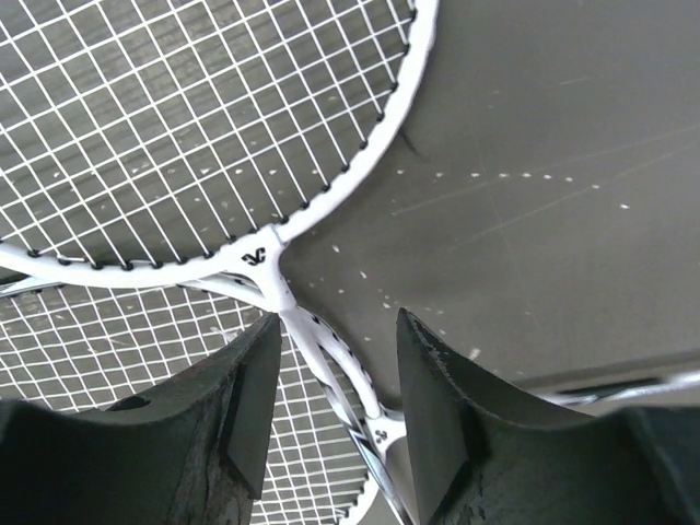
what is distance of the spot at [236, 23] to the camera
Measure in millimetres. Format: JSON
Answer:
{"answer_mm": 131}
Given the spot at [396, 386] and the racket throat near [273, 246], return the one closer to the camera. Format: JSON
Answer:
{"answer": "racket throat near [273, 246]"}
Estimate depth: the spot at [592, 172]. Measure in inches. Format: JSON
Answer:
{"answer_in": 6.3}
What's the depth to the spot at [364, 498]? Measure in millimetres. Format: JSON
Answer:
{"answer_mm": 214}
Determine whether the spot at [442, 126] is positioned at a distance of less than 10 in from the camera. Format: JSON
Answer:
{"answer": true}
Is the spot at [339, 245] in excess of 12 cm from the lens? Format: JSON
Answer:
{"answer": true}
